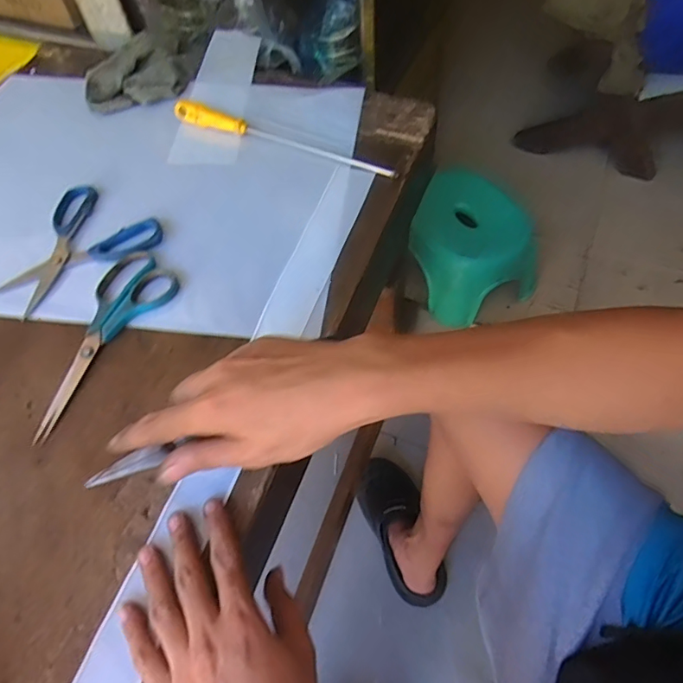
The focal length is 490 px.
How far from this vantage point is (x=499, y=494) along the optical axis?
54.4 centimetres

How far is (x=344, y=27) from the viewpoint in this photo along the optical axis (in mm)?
861

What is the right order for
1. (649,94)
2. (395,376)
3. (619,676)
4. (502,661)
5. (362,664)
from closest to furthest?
1. (395,376)
2. (619,676)
3. (502,661)
4. (362,664)
5. (649,94)

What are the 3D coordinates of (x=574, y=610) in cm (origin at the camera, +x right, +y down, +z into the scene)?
(20.9, 24.2, 44.3)

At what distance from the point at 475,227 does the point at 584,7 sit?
1.887 ft

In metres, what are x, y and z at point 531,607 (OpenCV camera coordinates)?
(0.175, 0.246, 0.456)

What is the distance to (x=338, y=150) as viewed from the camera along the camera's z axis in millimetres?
589

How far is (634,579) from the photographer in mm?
441

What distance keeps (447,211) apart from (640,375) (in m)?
0.758

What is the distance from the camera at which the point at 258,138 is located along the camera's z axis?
0.608 meters

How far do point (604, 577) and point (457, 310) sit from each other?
24.61 inches

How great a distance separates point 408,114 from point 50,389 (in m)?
0.520

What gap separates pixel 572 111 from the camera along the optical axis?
120.1 centimetres

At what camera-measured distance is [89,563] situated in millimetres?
361

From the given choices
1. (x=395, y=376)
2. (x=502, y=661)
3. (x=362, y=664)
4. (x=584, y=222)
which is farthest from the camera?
(x=584, y=222)

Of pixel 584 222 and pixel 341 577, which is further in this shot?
pixel 584 222

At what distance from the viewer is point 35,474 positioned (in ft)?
1.303

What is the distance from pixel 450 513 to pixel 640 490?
0.926ft

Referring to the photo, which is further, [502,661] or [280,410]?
[502,661]

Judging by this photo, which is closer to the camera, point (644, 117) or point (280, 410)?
point (280, 410)

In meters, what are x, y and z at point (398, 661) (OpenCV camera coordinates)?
(0.101, 0.570, 0.877)

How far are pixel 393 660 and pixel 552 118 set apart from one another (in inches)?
49.87

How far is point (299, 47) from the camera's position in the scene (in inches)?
38.01
